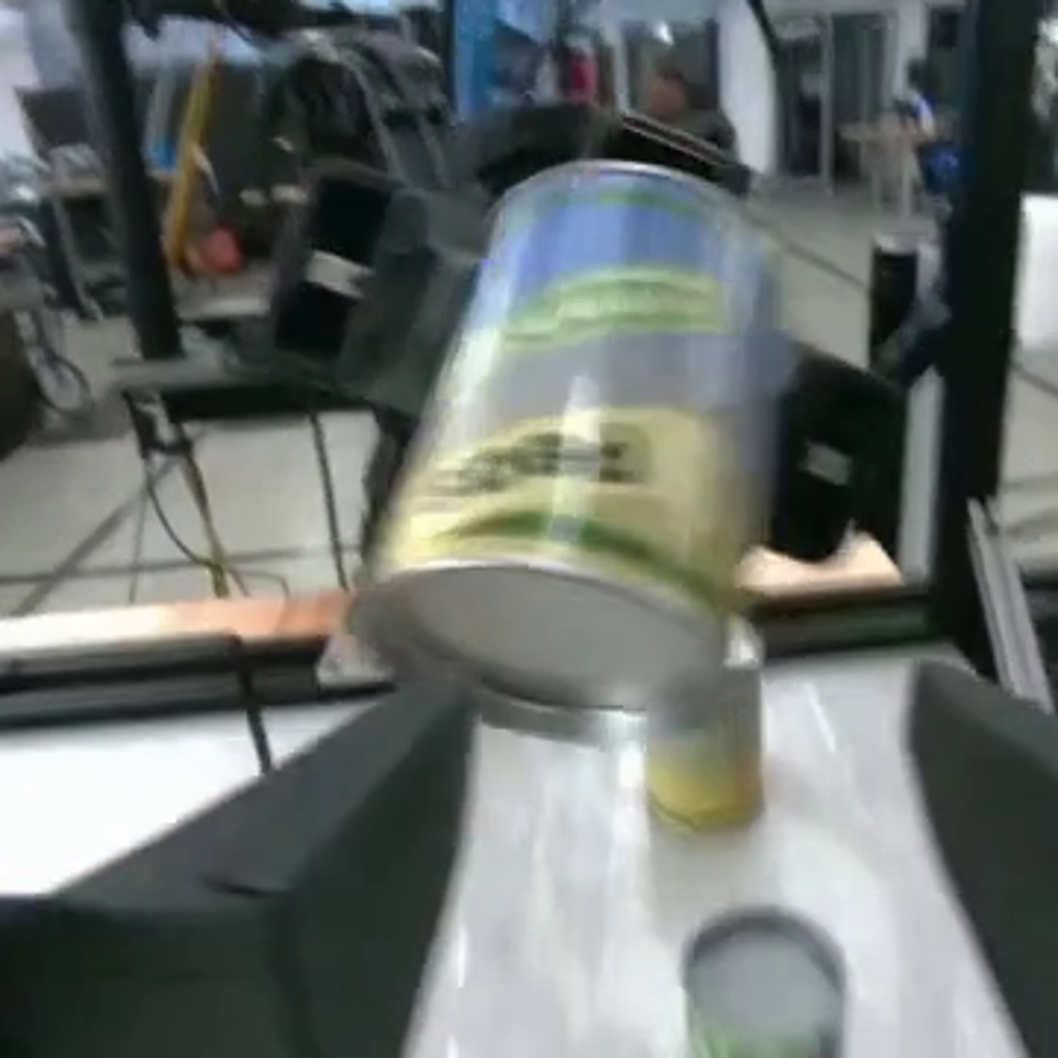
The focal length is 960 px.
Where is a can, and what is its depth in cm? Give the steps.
Position in the image: (765, 980)
Edge pixels: (683, 983), (844, 983)
Apparent span = 844 - 683 = 161 px
Actual span ≈ 6.1 cm
Depth = focal length * actual span / apparent span = 960 * 6.1 / 161 = 36.4 cm
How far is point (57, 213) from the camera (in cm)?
470.7
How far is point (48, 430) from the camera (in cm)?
430.5
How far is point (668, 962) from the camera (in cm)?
43.9
